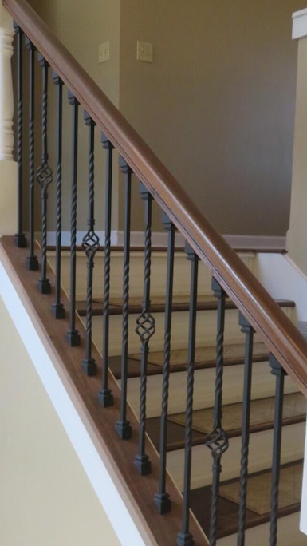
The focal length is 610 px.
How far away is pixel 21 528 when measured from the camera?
1.94 meters

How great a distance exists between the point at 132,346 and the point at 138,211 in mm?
1628

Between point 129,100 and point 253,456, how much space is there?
95.4 inches

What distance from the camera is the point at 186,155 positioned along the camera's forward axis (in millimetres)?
3964

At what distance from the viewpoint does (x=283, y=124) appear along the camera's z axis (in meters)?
4.43

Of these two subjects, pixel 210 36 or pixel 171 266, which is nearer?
pixel 171 266

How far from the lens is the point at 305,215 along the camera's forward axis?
2943mm

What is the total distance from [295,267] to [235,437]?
121 cm

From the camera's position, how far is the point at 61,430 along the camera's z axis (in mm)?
1724

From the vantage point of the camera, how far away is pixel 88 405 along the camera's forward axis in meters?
1.61

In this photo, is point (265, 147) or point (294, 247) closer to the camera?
point (294, 247)

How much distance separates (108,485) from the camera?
4.91ft

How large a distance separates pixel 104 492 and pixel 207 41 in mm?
3299

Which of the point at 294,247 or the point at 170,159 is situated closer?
the point at 294,247

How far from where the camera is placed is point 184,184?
399 cm

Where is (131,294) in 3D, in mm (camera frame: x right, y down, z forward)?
(-94, 94, 2633)

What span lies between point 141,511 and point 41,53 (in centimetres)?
132

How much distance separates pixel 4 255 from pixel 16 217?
174 millimetres

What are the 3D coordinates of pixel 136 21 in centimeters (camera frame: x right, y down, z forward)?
(-10, -149, 376)

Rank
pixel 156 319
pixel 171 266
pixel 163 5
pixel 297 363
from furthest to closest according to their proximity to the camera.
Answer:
pixel 163 5 → pixel 156 319 → pixel 171 266 → pixel 297 363

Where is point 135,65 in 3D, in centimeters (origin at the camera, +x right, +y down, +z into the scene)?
(-11, -123, 375)

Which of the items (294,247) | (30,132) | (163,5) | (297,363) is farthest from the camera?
(163,5)

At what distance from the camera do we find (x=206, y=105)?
159 inches
